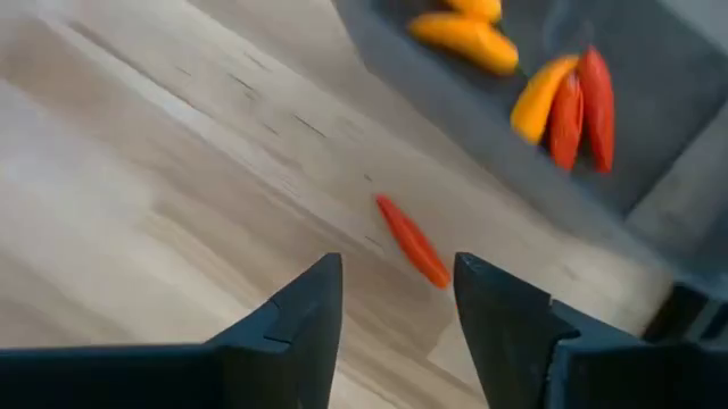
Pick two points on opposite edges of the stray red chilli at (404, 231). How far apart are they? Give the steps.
Actual size ≈ 5.9 cm
Edges: (377, 195), (446, 287)
Apparent size = sqrt((446 - 377)^2 + (287 - 195)^2) = 115 px
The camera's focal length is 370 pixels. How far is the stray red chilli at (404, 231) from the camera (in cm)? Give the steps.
Distance = focal length * actual size / apparent size = 370 * 5.9 / 115 = 19.0 cm
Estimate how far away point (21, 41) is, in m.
0.203
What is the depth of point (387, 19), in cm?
19.7
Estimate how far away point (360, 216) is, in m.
0.198
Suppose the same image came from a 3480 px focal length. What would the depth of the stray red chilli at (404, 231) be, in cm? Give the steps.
Distance = focal length * actual size / apparent size = 3480 * 5.9 / 115 = 178.5 cm
